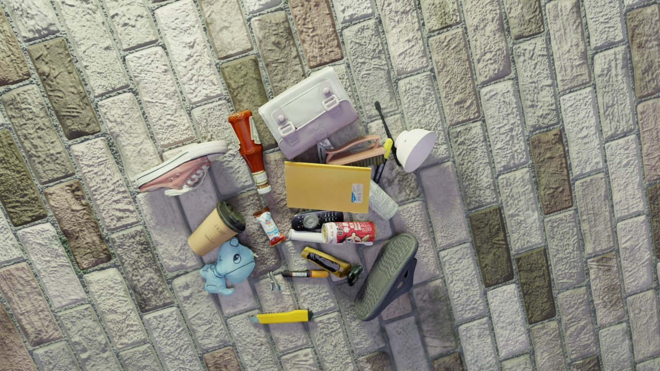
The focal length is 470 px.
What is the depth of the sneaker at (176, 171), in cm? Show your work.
Edges: (140, 191), (227, 144)
Actual span parallel to the image plane ≈ 23.4 cm
Span in the image = √((227 - 140)² + (191 - 144)²) = 99 px
Depth = focal length × actual span / span in the image = 470 × 23.4 / 99 = 111.1 cm
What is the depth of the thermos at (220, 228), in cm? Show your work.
Edges: (194, 252), (237, 209)
Actual span parallel to the image plane ≈ 14.9 cm
Span in the image = √((237 - 194)² + (252 - 209)²) = 61 px
Depth = focal length × actual span / span in the image = 470 × 14.9 / 61 = 114.8 cm
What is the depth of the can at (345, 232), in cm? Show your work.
Edges: (321, 233), (376, 230)
Actual span parallel to the image plane ≈ 14.0 cm
Span in the image = √((376 - 321)² + (233 - 230)²) = 55 px
Depth = focal length × actual span / span in the image = 470 × 14.0 / 55 = 119.6 cm
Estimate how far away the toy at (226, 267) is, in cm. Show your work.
Edges: (247, 246), (208, 292)
Actual span parallel to the image plane ≈ 15.3 cm
Span in the image = √((247 - 208)² + (292 - 246)²) = 60 px
Depth = focal length × actual span / span in the image = 470 × 15.3 / 60 = 119.8 cm
